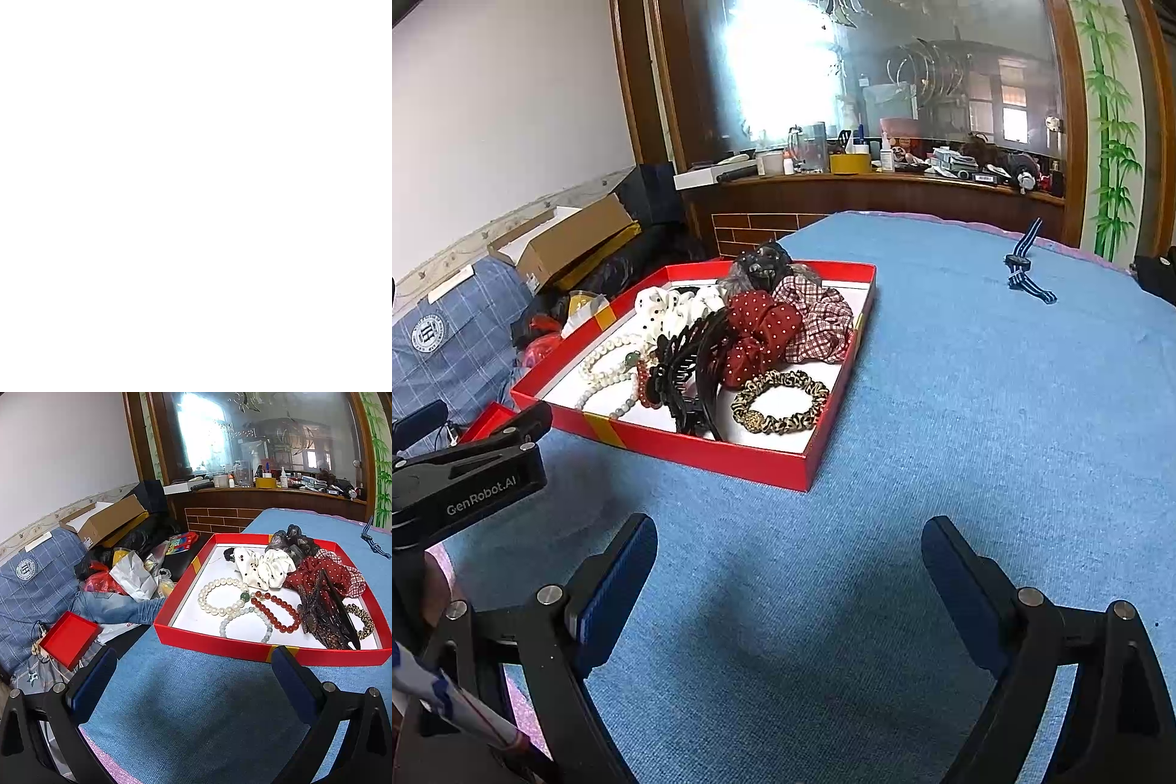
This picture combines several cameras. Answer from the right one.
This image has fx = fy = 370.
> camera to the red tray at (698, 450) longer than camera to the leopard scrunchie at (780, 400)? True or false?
False.
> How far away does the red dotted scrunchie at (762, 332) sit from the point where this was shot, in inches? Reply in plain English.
Its depth is about 9.9 inches.
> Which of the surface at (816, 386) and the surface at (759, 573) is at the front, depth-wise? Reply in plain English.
Closer: the surface at (759, 573)
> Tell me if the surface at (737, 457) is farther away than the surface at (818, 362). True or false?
False.
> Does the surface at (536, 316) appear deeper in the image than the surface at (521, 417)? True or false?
True.
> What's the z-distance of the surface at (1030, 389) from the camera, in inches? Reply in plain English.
9.2 inches, roughly.
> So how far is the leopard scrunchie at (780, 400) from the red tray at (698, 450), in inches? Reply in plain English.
Approximately 2.8 inches.
